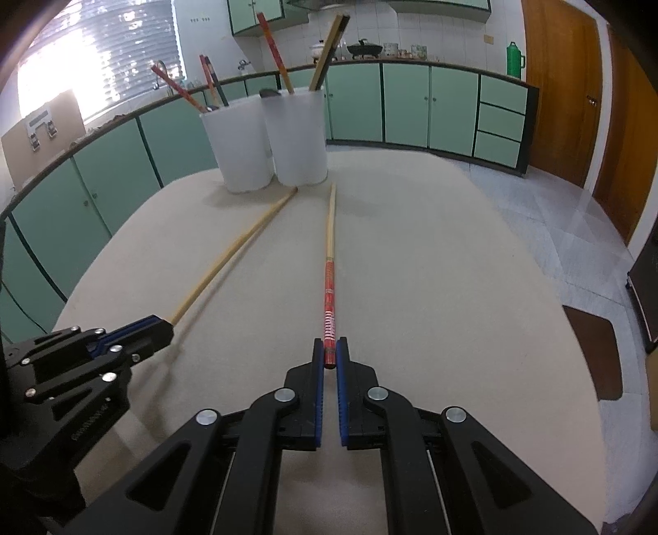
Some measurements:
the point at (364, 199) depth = 0.262 meters
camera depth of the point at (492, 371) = 0.119 meters
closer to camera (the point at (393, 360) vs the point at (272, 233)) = the point at (393, 360)
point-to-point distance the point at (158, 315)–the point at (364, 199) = 0.233 meters
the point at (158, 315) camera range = 0.176 meters
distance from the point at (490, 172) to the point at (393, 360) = 1.961 meters
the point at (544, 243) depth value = 0.914 meters
